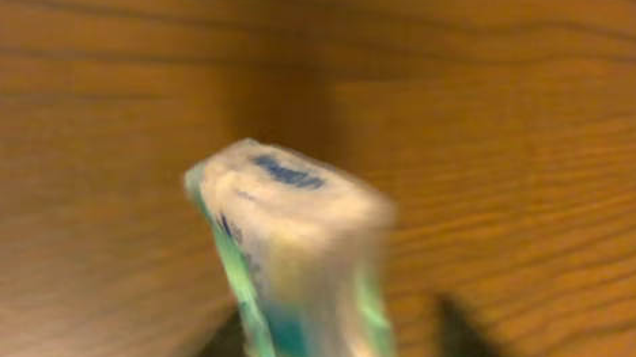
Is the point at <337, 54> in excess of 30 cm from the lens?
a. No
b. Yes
a.
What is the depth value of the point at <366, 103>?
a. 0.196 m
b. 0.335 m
a.
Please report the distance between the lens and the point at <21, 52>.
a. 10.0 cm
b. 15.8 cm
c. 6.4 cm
b.
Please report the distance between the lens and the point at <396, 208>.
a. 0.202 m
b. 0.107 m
a.
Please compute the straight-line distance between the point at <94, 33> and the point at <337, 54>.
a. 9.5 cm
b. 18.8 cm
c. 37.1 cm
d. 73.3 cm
a.
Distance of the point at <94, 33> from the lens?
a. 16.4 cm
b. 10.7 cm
a.
